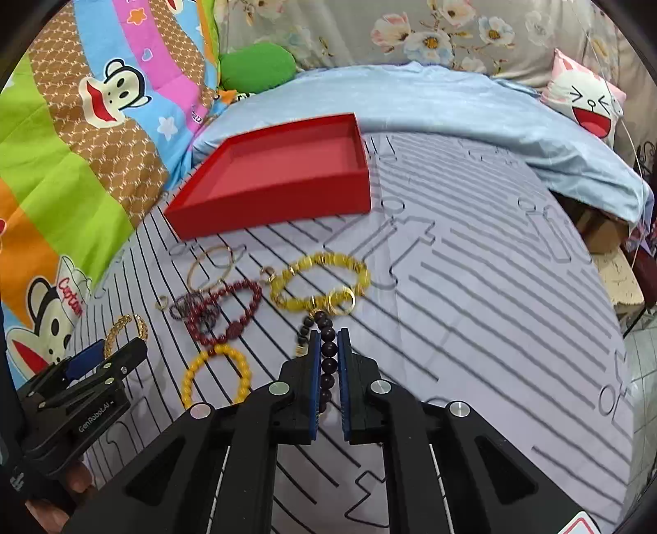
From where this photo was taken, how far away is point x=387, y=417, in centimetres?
Somewhere near 6 centimetres.
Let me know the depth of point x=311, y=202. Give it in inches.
Close to 10 inches.
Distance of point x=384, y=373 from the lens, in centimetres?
Around 16 centimetres.
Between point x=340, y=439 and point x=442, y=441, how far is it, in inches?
About 4 inches apart.
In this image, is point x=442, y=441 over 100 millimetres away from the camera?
Nope.
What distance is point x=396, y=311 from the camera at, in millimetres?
I'd estimate 184 millimetres.
